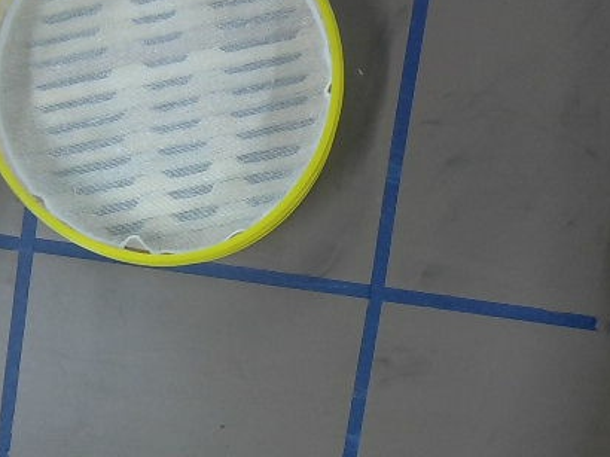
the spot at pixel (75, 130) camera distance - 44.6 centimeters
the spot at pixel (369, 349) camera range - 47.7 centimeters
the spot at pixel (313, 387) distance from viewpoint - 47.8 centimeters
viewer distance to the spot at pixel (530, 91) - 47.1 centimeters
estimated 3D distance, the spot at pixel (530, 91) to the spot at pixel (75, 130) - 30.3 centimeters
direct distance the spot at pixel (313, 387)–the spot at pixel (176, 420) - 10.0 centimeters
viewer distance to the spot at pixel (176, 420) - 47.9 centimeters
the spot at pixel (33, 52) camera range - 44.1 centimeters
